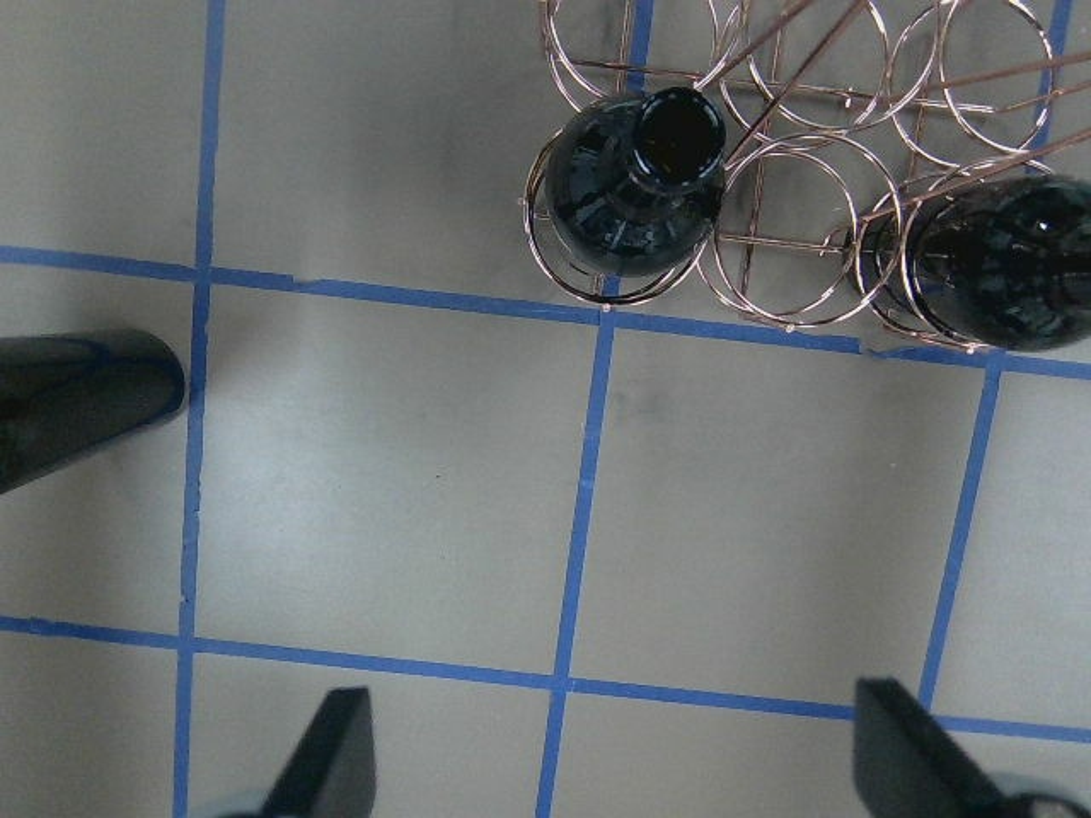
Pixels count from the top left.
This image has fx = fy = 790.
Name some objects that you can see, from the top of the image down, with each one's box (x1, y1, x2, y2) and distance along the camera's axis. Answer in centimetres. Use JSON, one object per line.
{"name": "dark glass bottle", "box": [546, 87, 724, 276], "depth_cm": 30.4}
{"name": "dark glass bottle", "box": [907, 176, 1091, 351], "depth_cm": 30.6}
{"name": "dark glass bottle", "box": [0, 331, 186, 493], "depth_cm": 36.5}

